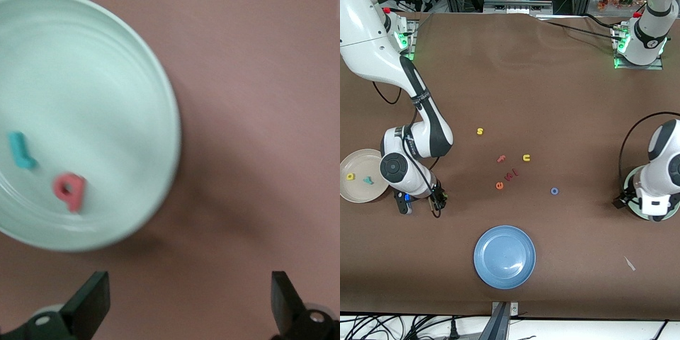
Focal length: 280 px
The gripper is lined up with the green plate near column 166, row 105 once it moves 21 millimetres left and 109 millimetres up.
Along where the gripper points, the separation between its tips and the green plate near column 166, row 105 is 55 millimetres.
